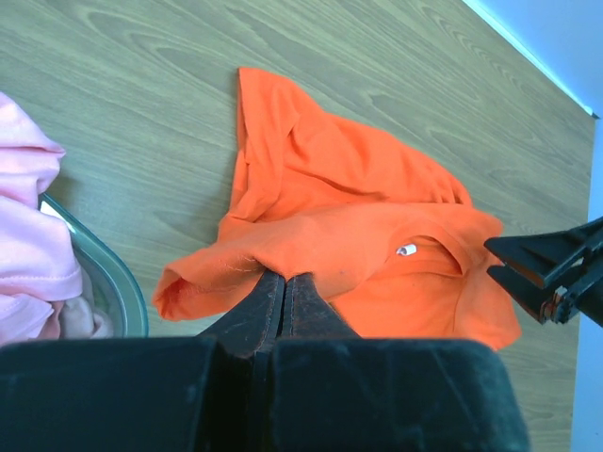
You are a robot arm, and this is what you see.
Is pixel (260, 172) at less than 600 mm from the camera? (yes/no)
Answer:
Yes
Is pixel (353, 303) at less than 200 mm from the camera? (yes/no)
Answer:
No
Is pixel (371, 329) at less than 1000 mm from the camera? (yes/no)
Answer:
Yes
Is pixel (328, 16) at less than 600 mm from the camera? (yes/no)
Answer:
Yes
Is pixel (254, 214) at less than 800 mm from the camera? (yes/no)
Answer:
Yes
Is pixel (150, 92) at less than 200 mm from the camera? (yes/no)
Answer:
No
